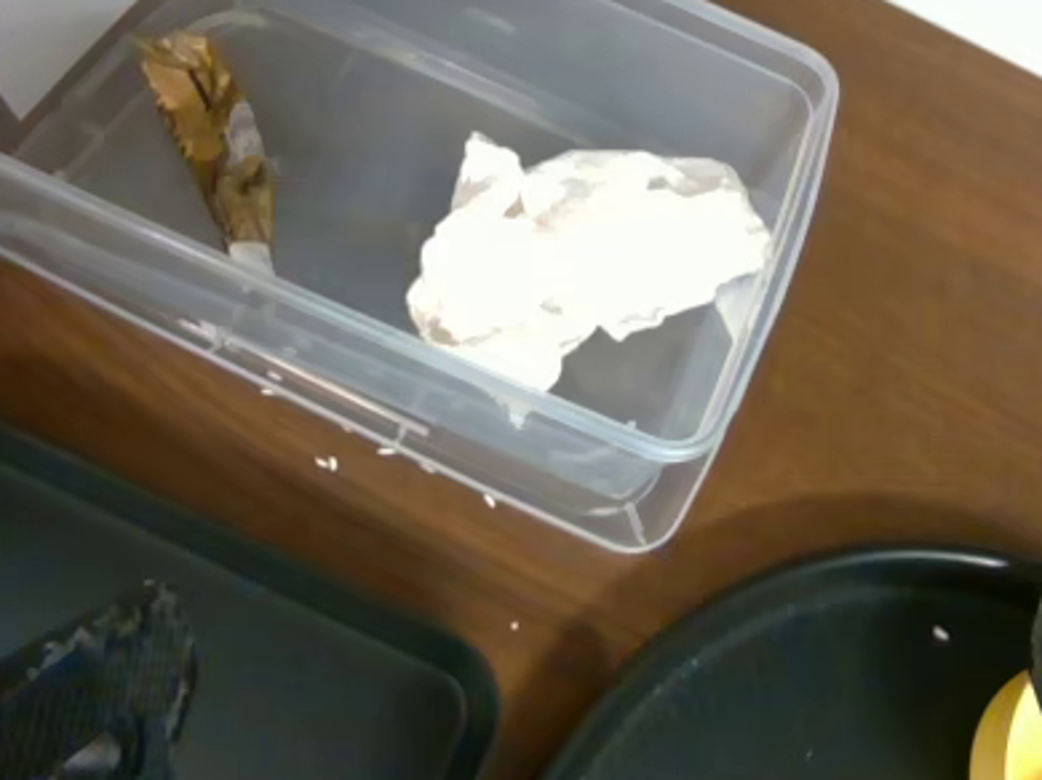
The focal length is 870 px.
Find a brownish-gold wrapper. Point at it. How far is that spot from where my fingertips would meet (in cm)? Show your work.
Where the fingertips would meet: pixel (611, 624), depth ≈ 9.5 cm
Brownish-gold wrapper: pixel (199, 97), depth ≈ 38.7 cm
Forward = object depth - fingertip depth = 38.7 - 9.5 = 29.2 cm
Right of the fingertips ≈ -18.8 cm
Down from the fingertips ≈ -13.2 cm
Total distance = sqrt(forward^2 + right^2 + down^2) = sqrt(29.2^2 + (-18.8)^2 + (-13.2)^2) = 37.2 cm
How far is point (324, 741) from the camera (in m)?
0.302
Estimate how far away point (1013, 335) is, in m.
0.437
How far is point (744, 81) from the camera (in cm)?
36.7
